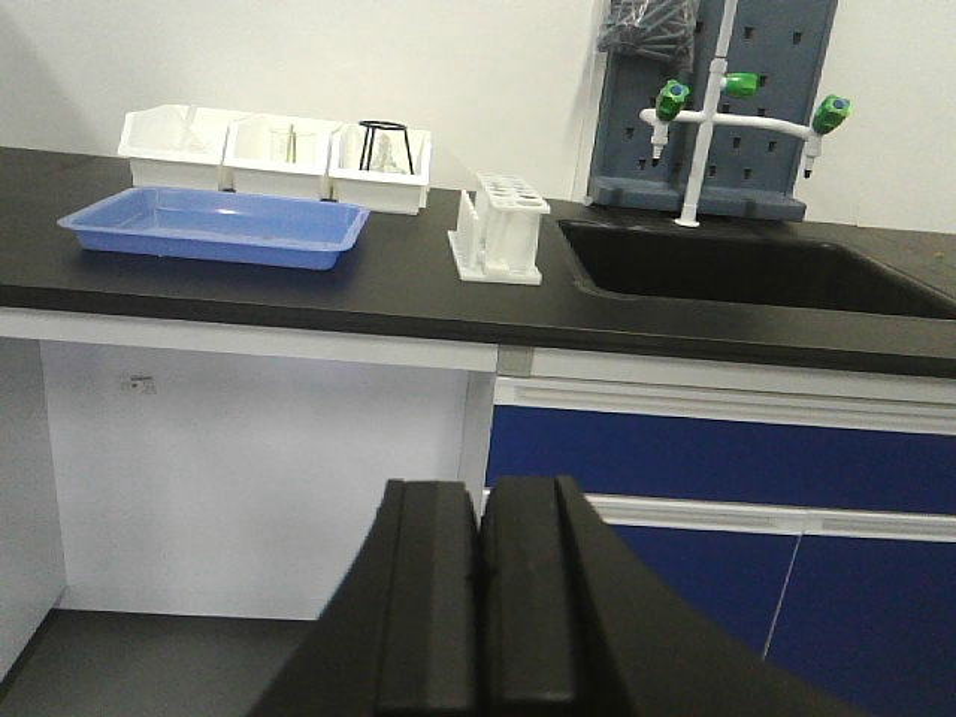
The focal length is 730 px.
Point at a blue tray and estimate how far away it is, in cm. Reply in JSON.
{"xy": [330, 224], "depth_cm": 105.9}
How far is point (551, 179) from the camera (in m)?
1.455
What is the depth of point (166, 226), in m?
1.016
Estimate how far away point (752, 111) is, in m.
1.391
